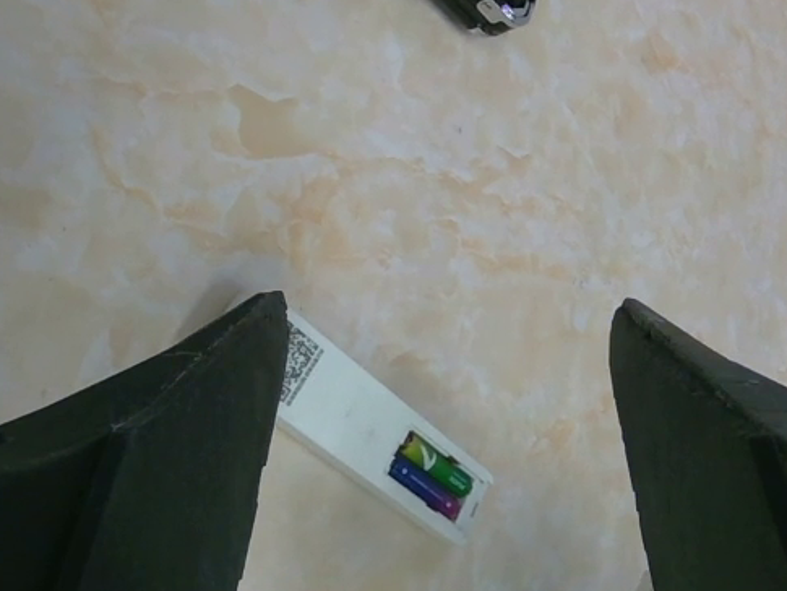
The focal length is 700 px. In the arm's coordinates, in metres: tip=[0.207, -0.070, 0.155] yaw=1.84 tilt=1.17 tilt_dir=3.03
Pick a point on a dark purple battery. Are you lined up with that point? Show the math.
Dark purple battery: pixel (425, 483)
Spot straight below the gripper: (178, 325)
Gap right in the picture ≈ 0.104 m
Gap up in the picture ≈ -0.066 m
Picture right, in the arm's axes = (cos(yaw), sin(yaw)) = (cos(1.84), sin(1.84)) = (-0.266, 0.964)
Picture up, in the arm's axes = (-sin(yaw), cos(yaw)) = (-0.964, -0.266)
Move = gap right · picture right + gap up · picture up = 0.104 · (-0.266, 0.964) + (-0.066) · (-0.964, -0.266) = (0.036, 0.118) m
Goal = tip + move = (0.207, -0.070) + (0.036, 0.118) = (0.243, 0.048) m
Length of the move = √(0.036² + 0.118²) = 0.123 m
Lined up (within 0.02 m)? 0.123 ≥ 0.02, so no
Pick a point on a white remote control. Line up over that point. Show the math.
White remote control: pixel (369, 429)
Spot straight below the gripper: (178, 325)
Gap right in the picture ≈ 0.073 m
Gap up in the picture ≈ -0.041 m
Picture right, in the arm's axes = (cos(yaw), sin(yaw)) = (cos(1.84), sin(1.84)) = (-0.266, 0.964)
Picture up, in the arm's axes = (-sin(yaw), cos(yaw)) = (-0.964, -0.266)
Move = gap right · picture right + gap up · picture up = 0.073 · (-0.266, 0.964) + (-0.041) · (-0.964, -0.266) = (0.020, 0.081) m
Goal = tip + move = (0.207, -0.070) + (0.020, 0.081) = (0.227, 0.011) m
Length of the move = √(0.020² + 0.081²) = 0.083 m
Lined up before the move (within 0.02 m)? 0.083 ≥ 0.02, so no
